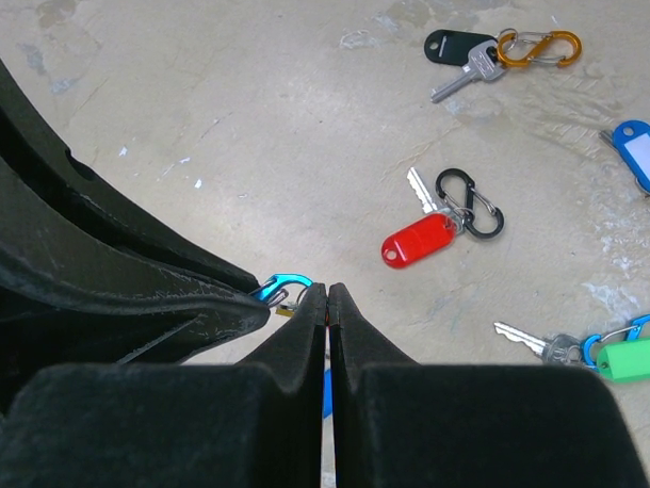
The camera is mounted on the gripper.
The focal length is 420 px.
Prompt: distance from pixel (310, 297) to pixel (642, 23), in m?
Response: about 0.280m

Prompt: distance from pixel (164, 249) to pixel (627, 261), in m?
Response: about 0.254m

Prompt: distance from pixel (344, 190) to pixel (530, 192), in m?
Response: about 0.116m

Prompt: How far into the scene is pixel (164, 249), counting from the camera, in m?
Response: about 0.111m

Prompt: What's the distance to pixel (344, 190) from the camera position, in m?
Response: about 0.282m

